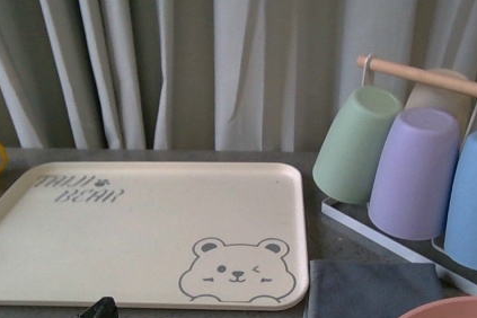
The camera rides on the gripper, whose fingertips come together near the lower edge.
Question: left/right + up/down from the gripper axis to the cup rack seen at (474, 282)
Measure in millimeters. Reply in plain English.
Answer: Move 189 mm right and 203 mm down.

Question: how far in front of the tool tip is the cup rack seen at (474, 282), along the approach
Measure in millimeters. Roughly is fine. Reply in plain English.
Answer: I'd say 261 mm.

